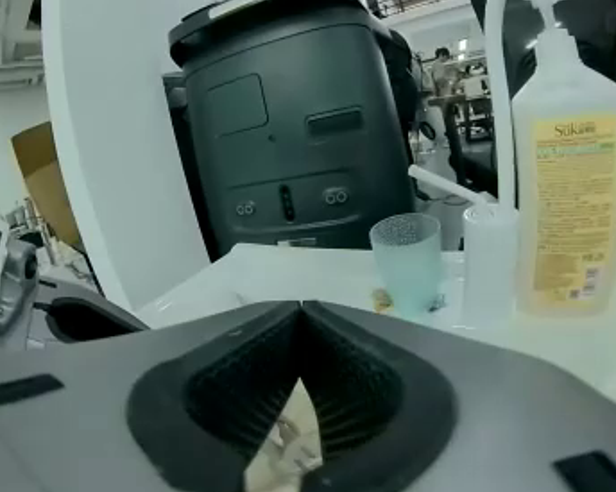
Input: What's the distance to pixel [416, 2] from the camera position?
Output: Maybe 373.6 centimeters.
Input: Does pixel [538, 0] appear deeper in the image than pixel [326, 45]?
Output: No.
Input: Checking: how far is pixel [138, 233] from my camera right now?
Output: That's 55.3 centimeters.
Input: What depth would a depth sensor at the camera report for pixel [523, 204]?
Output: Its depth is about 20.1 centimeters.
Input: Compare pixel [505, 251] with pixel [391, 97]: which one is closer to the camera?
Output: Pixel [505, 251] is nearer the lens.
